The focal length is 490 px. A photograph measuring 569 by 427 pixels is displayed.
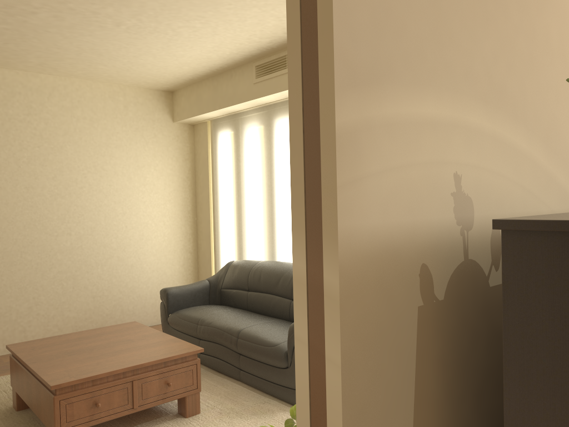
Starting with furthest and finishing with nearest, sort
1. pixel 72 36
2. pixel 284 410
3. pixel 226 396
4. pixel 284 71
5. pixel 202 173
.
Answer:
pixel 202 173 → pixel 284 71 → pixel 72 36 → pixel 226 396 → pixel 284 410

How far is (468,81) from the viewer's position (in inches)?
40.8

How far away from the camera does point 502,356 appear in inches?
44.7

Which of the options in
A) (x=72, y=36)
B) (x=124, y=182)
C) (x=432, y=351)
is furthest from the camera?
(x=124, y=182)

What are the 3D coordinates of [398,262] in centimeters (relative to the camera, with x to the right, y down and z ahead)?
(20, 9, 88)

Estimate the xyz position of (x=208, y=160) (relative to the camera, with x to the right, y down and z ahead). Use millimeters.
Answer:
(-992, -682, 6400)

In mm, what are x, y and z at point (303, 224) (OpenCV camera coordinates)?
(32, 19, 837)

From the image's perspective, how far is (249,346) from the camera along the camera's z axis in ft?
13.2

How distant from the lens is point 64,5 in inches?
141

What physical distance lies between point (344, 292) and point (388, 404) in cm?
23

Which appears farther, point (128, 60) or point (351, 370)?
point (128, 60)

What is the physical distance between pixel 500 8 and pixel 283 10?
2910 millimetres

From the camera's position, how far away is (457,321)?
1008 mm

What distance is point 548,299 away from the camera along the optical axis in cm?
77

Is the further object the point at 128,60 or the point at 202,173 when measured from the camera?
the point at 202,173

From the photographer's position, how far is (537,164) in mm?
1261

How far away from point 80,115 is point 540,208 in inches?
215

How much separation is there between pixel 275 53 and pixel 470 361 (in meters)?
4.27

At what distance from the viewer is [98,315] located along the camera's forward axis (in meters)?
5.82

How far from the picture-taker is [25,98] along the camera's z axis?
17.4 feet

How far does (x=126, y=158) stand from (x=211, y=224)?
134 cm

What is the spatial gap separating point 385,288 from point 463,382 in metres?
0.34

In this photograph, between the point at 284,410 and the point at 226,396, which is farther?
the point at 226,396
